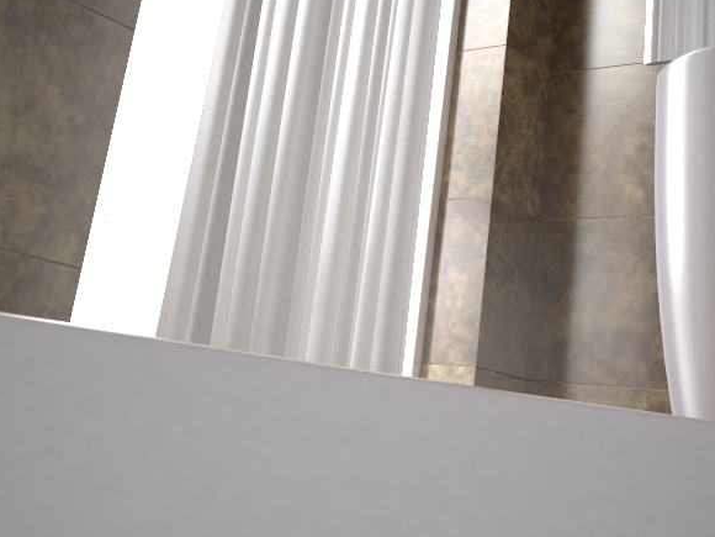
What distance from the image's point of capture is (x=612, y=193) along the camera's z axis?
7.76ft

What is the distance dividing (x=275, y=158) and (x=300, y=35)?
22 centimetres

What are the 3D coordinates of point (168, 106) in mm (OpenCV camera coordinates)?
(-507, -431, 2839)

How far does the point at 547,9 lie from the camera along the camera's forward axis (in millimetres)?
2527

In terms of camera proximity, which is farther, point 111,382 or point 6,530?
point 111,382

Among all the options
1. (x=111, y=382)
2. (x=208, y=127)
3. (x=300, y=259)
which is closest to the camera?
(x=111, y=382)

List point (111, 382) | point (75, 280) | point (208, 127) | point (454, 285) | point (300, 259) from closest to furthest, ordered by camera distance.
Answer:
point (111, 382) → point (75, 280) → point (208, 127) → point (300, 259) → point (454, 285)

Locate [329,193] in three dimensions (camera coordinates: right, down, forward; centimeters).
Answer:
(-5, -13, 188)

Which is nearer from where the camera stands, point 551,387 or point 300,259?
point 300,259

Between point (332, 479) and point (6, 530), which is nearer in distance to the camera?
point (6, 530)

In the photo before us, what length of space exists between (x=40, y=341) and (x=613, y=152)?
6.86 feet

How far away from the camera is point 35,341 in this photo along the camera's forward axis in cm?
43

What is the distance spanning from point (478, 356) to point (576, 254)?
33cm

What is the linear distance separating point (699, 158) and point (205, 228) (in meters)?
0.83

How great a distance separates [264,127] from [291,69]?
0.13 meters

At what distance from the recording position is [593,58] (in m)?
2.46

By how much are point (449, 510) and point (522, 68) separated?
208 cm

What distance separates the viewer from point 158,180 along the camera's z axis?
280 cm

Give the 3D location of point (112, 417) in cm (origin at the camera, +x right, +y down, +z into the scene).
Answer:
(-9, 5, 42)

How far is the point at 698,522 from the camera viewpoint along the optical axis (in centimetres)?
48

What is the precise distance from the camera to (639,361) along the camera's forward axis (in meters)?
2.26

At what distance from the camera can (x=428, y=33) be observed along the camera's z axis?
6.72 ft

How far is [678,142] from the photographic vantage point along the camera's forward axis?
184 cm
